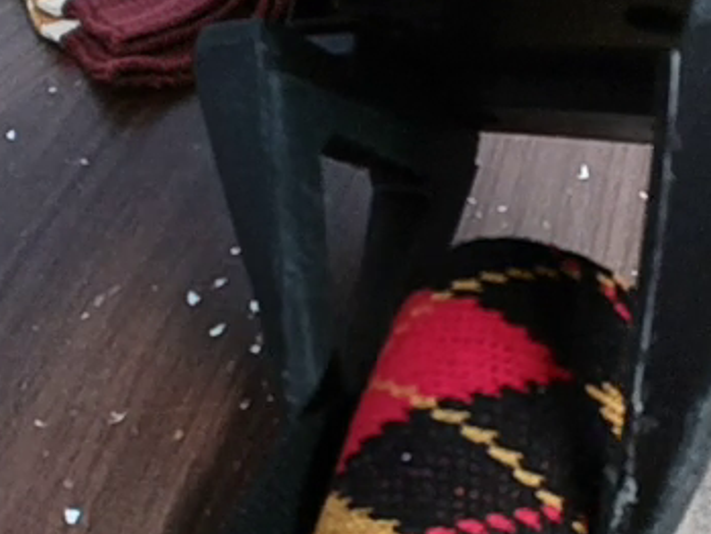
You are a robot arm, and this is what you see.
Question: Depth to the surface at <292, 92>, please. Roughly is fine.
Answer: 10 centimetres

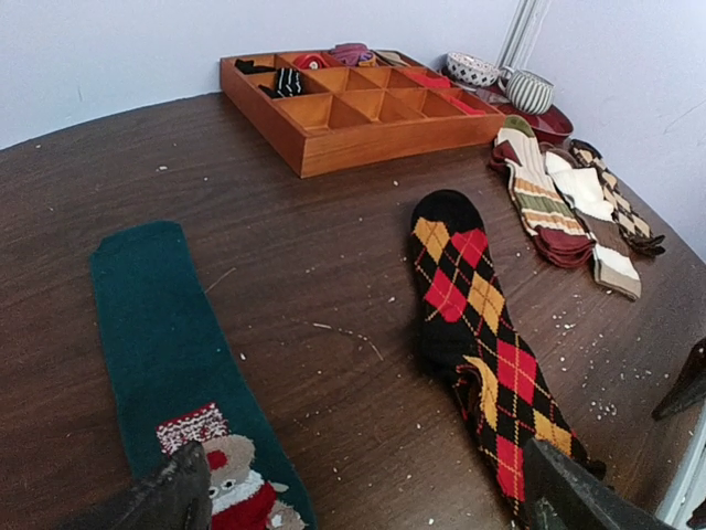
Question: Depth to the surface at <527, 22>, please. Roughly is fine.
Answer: 69 centimetres

